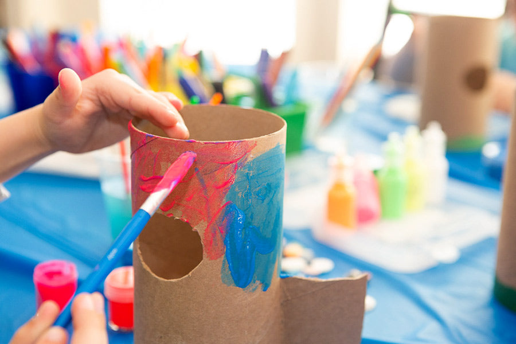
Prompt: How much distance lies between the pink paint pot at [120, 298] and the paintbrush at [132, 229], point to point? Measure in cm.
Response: About 12.1cm apart.

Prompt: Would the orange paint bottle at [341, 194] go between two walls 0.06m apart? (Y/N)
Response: Y

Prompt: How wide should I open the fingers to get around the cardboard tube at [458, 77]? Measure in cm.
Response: I'd put it at 8.4cm.

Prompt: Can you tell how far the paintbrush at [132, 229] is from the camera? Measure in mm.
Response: 465mm from the camera.

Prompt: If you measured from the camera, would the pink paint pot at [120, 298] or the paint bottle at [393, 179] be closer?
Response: Going with the pink paint pot.

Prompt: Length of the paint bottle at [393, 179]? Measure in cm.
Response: Roughly 8.0cm at its longest.

